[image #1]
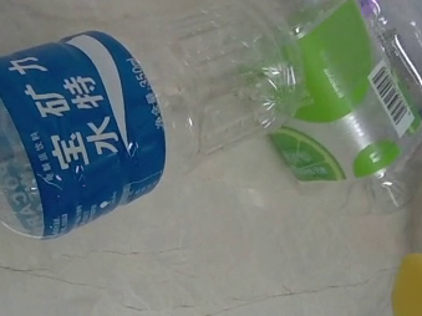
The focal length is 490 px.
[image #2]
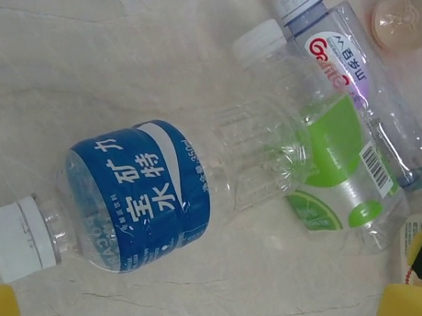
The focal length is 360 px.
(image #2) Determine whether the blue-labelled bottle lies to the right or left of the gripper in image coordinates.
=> left
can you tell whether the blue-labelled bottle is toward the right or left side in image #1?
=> left
